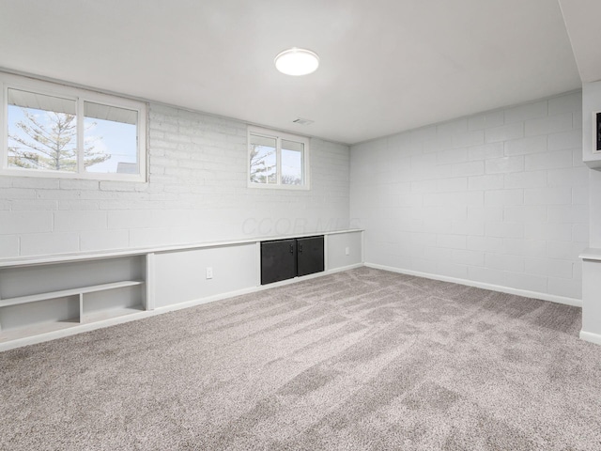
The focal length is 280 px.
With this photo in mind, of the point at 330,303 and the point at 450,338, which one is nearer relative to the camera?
the point at 450,338

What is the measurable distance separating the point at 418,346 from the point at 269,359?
1278 mm

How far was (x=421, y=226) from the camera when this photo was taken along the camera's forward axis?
4.84 m

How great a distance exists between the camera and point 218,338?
2.60 meters

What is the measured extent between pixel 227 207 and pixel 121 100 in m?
1.82

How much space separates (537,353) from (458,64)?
2643 millimetres

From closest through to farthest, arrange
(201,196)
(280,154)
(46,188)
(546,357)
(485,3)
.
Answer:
(485,3)
(546,357)
(46,188)
(201,196)
(280,154)

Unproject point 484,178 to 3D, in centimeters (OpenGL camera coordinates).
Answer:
(268, 69, -405)

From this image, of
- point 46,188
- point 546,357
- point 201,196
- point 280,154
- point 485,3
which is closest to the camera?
point 485,3

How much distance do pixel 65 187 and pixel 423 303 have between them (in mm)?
4302

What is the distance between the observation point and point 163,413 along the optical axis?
1.61m

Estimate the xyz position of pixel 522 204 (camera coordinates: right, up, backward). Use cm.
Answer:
(297, 28, -370)

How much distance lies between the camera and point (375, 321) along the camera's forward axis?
2916 mm

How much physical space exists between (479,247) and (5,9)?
548cm

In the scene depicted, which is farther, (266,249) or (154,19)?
(266,249)

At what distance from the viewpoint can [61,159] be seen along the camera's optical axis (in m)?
2.99

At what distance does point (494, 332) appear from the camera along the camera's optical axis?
2.64 m

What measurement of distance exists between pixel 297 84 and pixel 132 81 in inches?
68.7

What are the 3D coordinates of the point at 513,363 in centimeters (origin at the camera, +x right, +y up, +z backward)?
(162, -105, -211)

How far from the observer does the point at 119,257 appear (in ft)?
10.5

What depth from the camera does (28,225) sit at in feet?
9.05

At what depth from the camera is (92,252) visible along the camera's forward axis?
3043mm

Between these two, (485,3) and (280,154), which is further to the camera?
(280,154)
